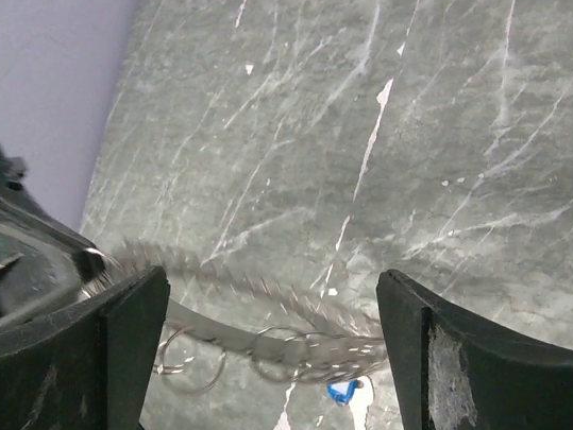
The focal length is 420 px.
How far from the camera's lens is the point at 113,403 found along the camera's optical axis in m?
0.101

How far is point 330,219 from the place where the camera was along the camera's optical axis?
0.352 meters

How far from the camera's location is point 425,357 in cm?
9.5

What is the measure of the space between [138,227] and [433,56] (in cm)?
41.9

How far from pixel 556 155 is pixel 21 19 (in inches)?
26.65

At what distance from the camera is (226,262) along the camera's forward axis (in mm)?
430

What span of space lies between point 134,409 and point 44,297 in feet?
0.267

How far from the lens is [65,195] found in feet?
2.247

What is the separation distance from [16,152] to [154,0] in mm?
306

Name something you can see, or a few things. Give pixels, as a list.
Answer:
- ring (292, 320)

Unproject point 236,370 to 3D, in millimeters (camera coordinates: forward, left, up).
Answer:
(399, 48, -150)

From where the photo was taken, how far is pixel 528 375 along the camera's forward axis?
0.055 meters

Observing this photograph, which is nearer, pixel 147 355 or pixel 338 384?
pixel 147 355

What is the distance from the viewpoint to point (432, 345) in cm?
9.1

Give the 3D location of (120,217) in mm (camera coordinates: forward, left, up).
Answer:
(602, 239, -3)

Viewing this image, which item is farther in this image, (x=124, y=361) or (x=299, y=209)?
(x=299, y=209)

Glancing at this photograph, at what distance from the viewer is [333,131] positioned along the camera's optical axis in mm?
364

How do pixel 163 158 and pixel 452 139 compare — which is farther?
pixel 163 158
